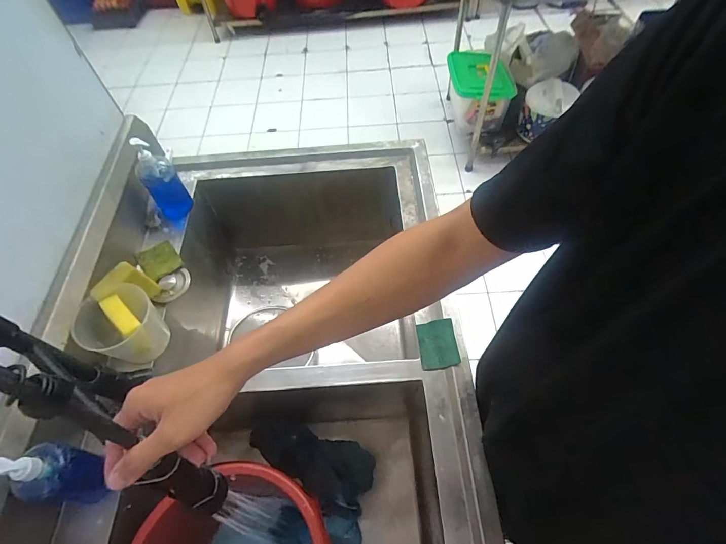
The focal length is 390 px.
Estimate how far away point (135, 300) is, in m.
0.64
